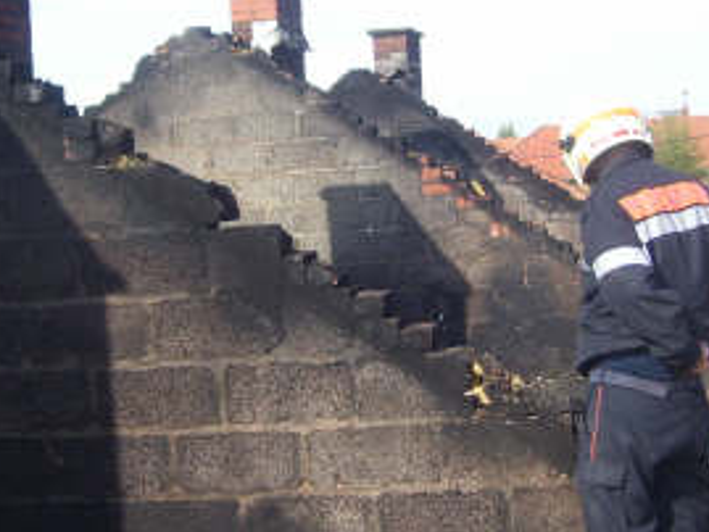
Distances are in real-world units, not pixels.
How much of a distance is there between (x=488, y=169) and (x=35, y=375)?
24.6 feet

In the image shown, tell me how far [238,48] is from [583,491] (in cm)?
638

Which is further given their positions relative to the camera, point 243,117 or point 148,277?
point 243,117

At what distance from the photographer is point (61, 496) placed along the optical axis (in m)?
5.06

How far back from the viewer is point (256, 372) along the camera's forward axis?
4.82 m

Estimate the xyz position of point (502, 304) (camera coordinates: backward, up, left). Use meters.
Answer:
(-9.80, -0.29, -1.12)

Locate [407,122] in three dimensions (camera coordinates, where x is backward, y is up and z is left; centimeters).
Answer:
(-1241, 138, -51)

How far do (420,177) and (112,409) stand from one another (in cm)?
515

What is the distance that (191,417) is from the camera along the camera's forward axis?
490cm

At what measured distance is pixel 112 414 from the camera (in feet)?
16.3

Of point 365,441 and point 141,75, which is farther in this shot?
point 141,75

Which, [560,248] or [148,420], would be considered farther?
[560,248]

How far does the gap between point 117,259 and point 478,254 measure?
518cm

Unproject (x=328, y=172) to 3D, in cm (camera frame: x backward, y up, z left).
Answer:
(-981, 71, 20)

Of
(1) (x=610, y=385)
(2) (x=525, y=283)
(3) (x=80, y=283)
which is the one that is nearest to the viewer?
(1) (x=610, y=385)

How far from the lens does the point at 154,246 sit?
4.90 meters

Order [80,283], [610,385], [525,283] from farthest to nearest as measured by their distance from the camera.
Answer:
[525,283] > [80,283] > [610,385]

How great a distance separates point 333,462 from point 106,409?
0.92 metres

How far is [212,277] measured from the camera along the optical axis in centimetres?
485

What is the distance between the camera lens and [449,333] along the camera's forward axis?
982 centimetres

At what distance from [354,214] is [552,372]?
1.92m

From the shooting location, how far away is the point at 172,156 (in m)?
10.1

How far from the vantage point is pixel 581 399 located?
4.69m
